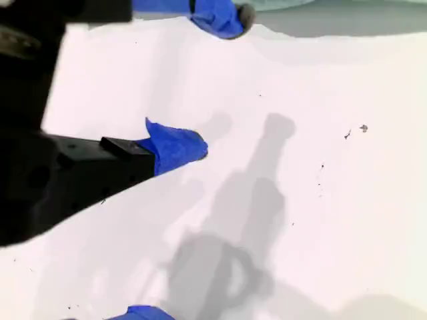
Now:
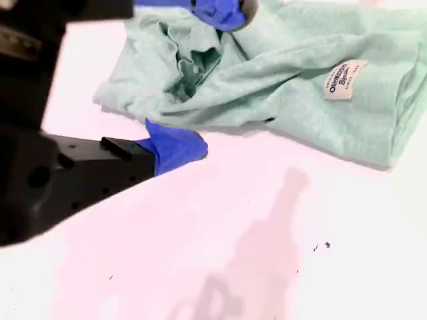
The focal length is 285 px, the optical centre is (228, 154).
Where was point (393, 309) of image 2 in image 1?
out of view
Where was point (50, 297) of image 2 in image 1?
[37, 251]
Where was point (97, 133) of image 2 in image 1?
[98, 82]
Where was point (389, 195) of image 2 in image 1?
out of view
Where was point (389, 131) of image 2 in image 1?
out of view
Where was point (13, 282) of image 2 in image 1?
out of view
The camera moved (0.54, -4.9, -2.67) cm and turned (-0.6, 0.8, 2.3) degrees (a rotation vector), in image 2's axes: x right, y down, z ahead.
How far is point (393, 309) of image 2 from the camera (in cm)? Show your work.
Match in image 1: out of view, so can't triangulate
Depth ≈ 14.1 cm
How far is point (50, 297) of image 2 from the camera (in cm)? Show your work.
Match in image 1: (37, 251)
Lens distortion: too large to triangulate
Depth ≈ 25.3 cm
